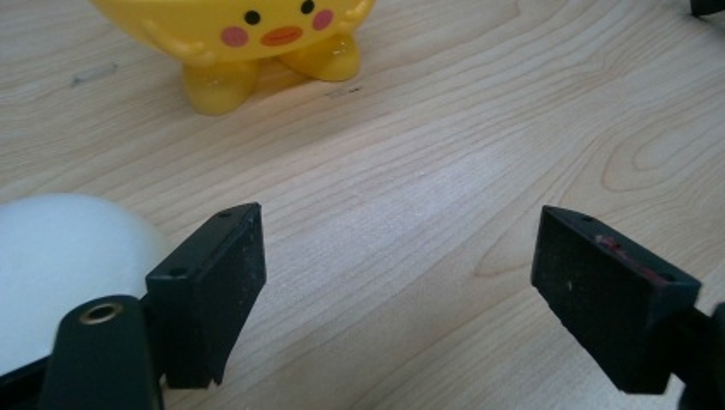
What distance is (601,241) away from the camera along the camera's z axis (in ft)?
0.24

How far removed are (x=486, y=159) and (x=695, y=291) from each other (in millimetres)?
111

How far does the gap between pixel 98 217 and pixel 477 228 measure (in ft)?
0.41

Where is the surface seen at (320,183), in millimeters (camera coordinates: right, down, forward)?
(-18, -9, 154)

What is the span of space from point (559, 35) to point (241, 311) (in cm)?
23.8

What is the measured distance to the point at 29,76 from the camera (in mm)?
182

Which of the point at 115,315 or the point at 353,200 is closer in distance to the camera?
the point at 115,315

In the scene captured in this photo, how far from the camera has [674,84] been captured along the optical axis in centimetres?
20.1

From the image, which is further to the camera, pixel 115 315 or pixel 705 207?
pixel 705 207

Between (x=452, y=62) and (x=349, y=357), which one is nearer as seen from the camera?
(x=349, y=357)

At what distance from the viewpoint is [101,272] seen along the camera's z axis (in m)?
0.09

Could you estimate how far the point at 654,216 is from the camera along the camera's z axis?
0.15m

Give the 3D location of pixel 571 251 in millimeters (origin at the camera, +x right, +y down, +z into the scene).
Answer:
(45, 10, 79)

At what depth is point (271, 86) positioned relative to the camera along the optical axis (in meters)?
0.18

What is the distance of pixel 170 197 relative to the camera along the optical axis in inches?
5.81

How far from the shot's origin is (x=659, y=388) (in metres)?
0.07

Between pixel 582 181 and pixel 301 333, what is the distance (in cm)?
13.3
